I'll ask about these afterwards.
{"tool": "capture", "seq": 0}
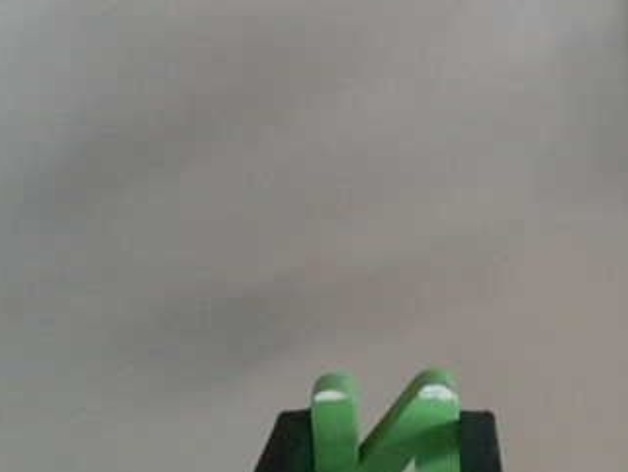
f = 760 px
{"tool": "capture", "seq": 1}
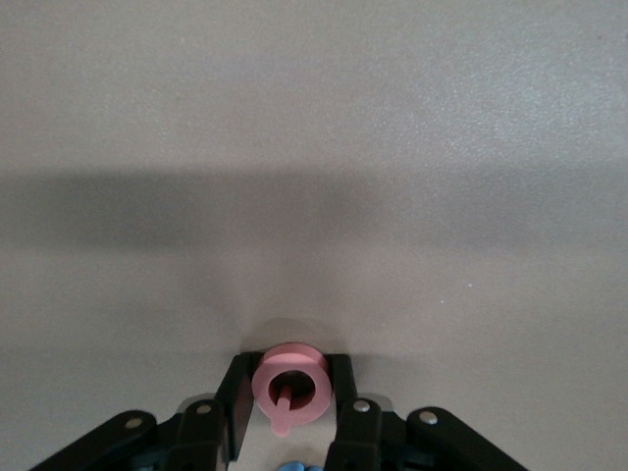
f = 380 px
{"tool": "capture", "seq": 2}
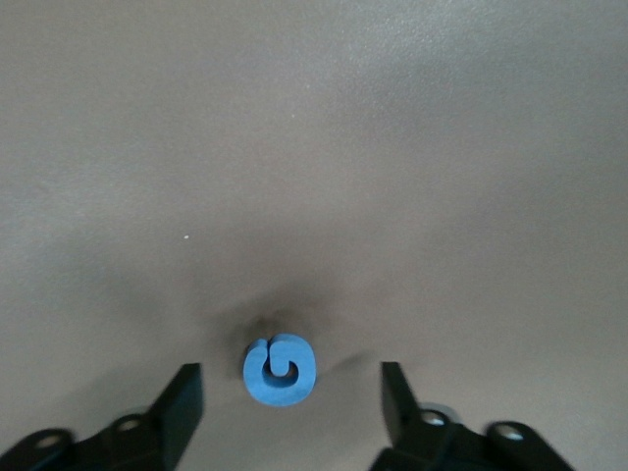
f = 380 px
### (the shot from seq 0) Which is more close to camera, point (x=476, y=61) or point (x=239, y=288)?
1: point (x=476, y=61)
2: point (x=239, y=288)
1

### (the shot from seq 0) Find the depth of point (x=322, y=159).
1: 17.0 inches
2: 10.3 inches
2

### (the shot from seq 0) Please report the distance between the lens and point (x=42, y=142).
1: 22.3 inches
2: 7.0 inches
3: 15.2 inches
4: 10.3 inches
4

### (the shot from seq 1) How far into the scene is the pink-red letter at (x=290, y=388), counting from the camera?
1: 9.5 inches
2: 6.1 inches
2

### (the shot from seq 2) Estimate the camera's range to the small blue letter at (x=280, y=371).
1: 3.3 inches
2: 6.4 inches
2

